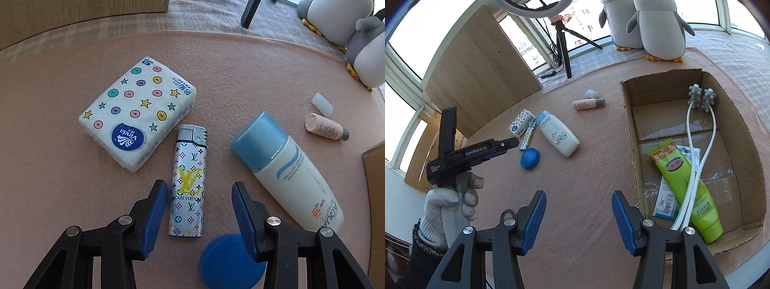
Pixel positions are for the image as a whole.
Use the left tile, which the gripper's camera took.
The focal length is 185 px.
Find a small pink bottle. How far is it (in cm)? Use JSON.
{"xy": [325, 130], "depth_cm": 16.7}
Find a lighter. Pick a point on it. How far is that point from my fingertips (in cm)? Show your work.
Where the fingertips would meet: at (198, 184), depth ≈ 13.1 cm
Lighter: at (188, 183), depth ≈ 12.3 cm
Forward = object depth - fingertip depth = 12.3 - 13.1 = -0.8 cm
Right of the fingertips ≈ -0.7 cm
Down from the fingertips ≈ -0.2 cm
Straight-line distance = √(forward² + right² + down²) = √((-0.8)² + (-0.7)² + (-0.2)²) = 1.1 cm
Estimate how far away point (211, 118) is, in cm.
15.8
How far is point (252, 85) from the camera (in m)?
0.184
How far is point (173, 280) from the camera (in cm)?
10.3
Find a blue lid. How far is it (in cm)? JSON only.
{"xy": [228, 262], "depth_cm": 10.5}
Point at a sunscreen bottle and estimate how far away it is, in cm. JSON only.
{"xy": [285, 175], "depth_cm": 12.3}
